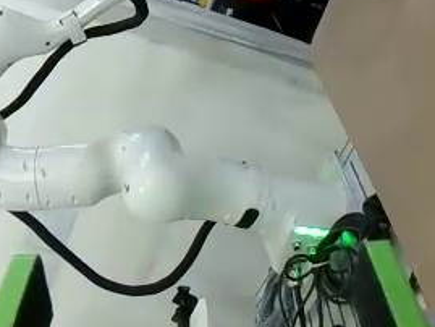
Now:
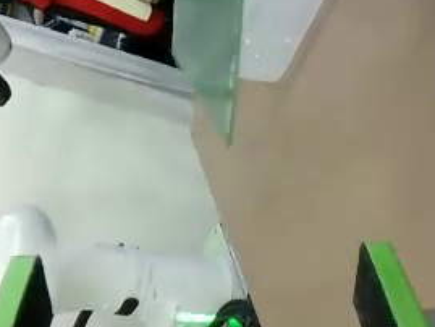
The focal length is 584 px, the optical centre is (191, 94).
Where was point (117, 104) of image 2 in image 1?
[230, 64]
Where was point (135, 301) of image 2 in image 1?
[255, 212]
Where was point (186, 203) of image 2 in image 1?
[294, 165]
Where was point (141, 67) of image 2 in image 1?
[250, 32]
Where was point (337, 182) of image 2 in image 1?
out of view
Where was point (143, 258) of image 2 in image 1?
[263, 175]
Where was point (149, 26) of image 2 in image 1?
out of view
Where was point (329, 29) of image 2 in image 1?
out of view
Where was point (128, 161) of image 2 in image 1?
[239, 120]
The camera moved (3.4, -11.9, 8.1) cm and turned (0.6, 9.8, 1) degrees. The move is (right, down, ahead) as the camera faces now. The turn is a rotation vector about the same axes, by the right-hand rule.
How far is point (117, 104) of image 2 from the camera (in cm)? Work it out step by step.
Same point in image 1: (230, 64)
Lens distortion: small
Without the rotation = (230, 64) rotated by (-0.6, -9.8, -1) degrees = (129, 70)
Parallax in y = 70 - 104 = -34 px
Pixels from centre = 70 - 94 = -24 px
Depth = (focal length * move down - pixels from centre * move ahead) / parallax = (584 * (-11.9) - (-24) * 8.1) / (-34) = (-6949.6 - (-194.4)) / (-34) = -6755.2 / (-34) = 198.7 cm
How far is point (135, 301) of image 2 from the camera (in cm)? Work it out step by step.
Same point in image 1: (255, 212)
Lens distortion: too large to triangulate
Depth: about 89.0 cm
